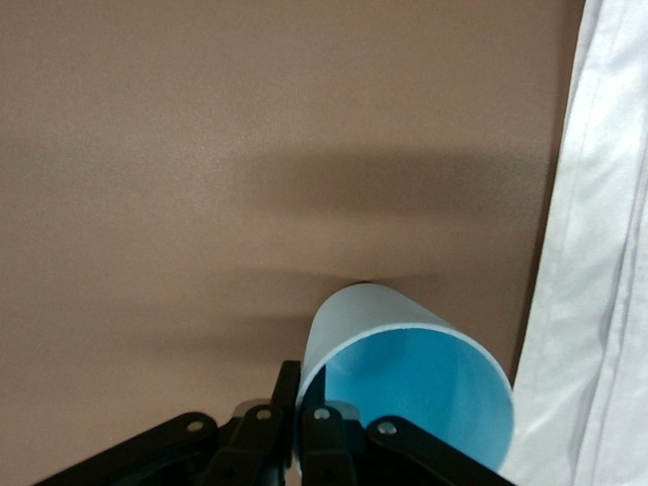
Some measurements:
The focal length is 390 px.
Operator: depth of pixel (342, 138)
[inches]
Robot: About 7 inches
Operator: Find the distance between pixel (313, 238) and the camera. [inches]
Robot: About 8 inches
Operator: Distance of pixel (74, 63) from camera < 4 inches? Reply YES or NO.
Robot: NO
